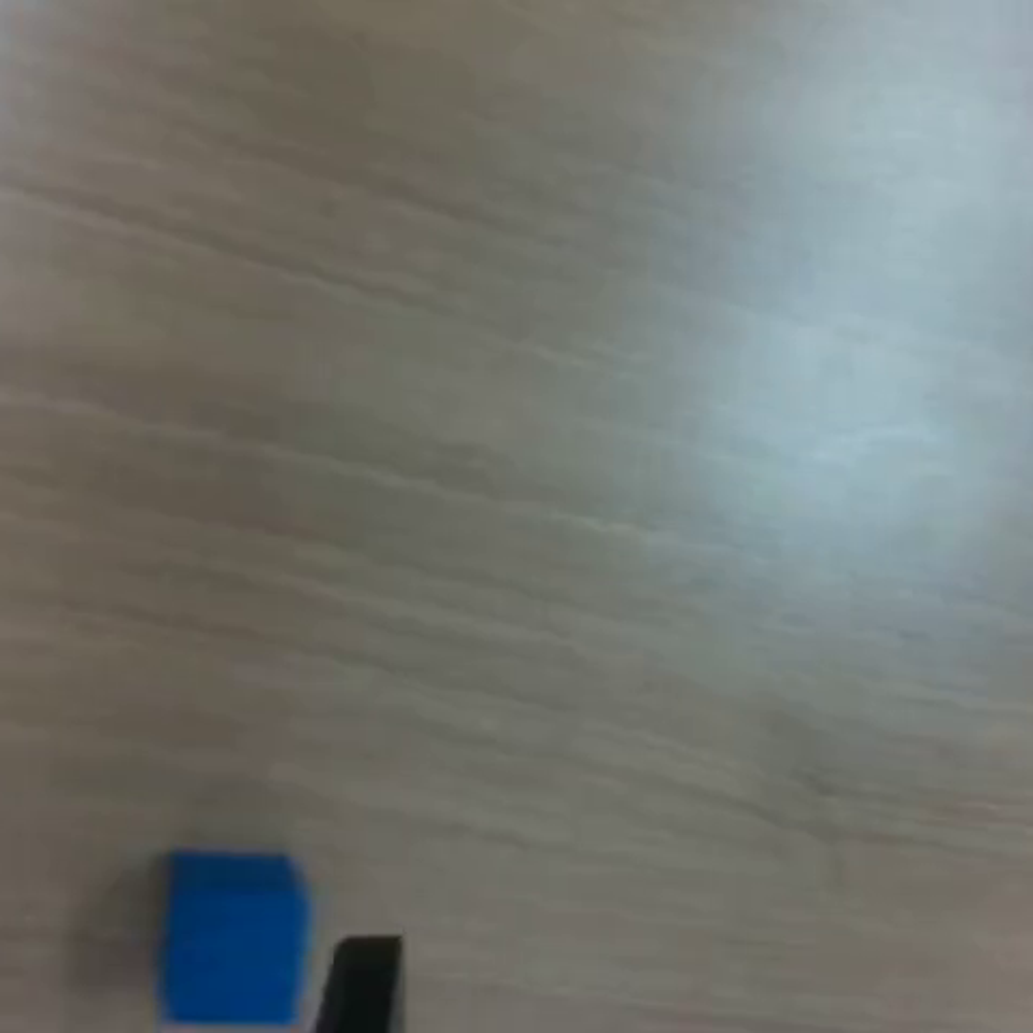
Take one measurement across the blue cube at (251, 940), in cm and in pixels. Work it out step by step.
Real span ≈ 2.6 cm
Edges: (165, 936), (305, 943)
Apparent span = √((305 − 165)² + (943 − 936)²) = 140 px
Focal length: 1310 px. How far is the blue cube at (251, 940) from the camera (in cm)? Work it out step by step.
Depth = focal length × real span / apparent span = 1310 × 2.6 / 140 = 24.3 cm
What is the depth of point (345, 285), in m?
0.274
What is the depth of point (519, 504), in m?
0.287
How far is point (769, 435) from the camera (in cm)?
30.3
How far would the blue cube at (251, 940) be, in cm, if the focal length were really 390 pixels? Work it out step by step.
Depth = focal length × real span / apparent span = 390 × 2.6 / 140 = 7.2 cm
